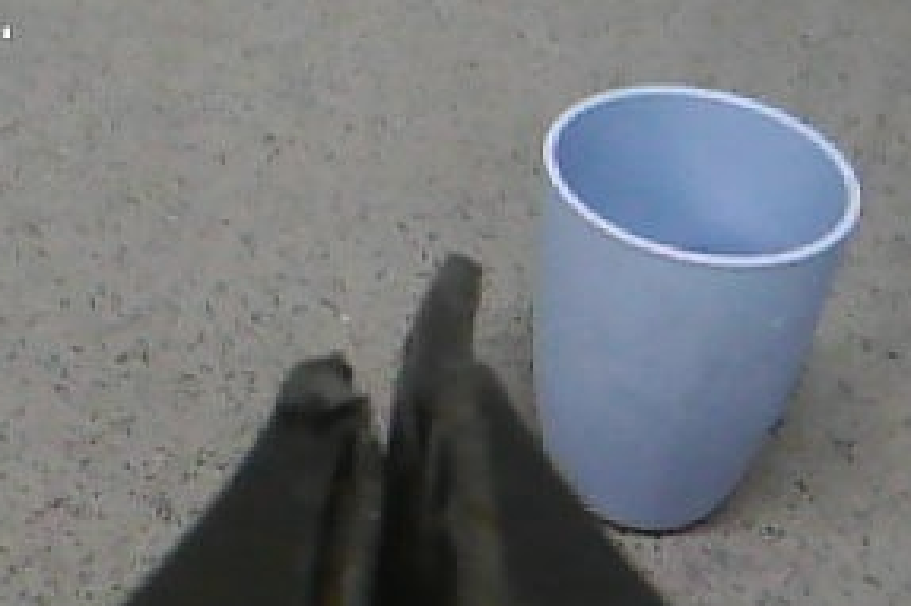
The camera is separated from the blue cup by 17.4 inches.
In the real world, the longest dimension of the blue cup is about 4.6 inches.
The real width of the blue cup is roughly 2.7 inches.
